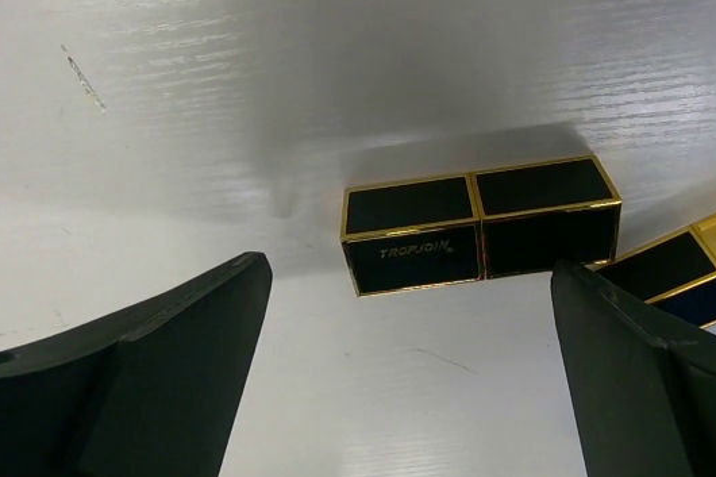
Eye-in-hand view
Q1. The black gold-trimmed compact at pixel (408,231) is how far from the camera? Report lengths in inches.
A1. 5.4

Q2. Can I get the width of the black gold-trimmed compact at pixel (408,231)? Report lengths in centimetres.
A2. 3.6

